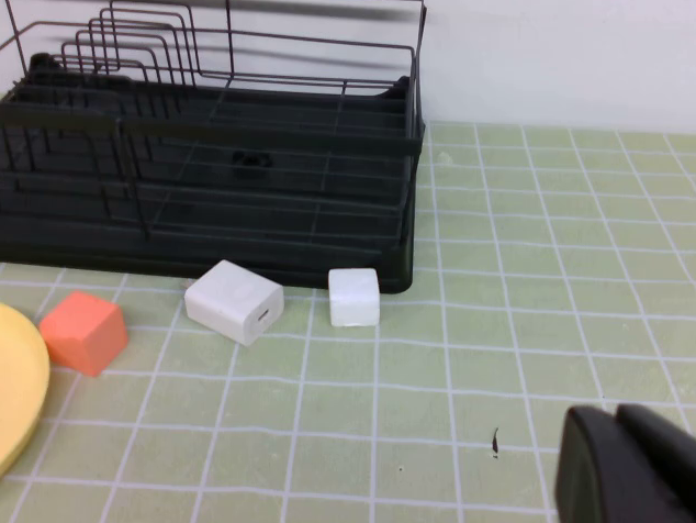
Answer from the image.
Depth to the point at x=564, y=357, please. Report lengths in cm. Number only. 48.3
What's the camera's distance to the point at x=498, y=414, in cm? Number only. 44.0
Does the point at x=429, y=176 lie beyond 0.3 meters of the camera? yes
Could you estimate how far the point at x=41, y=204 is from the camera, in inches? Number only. 21.1
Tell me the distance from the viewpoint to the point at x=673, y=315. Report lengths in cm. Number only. 52.7
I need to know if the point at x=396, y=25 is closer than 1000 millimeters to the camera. yes
